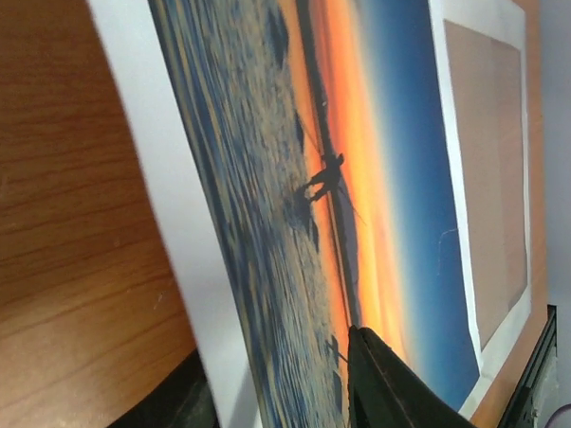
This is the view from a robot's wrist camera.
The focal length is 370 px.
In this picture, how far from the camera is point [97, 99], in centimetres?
11.5 centimetres
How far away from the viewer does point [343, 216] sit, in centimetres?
19.4 centimetres
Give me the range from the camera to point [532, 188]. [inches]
20.3 inches
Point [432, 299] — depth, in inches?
11.0 inches
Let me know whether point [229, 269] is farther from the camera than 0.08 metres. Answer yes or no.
yes
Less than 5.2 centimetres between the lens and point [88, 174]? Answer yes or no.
no
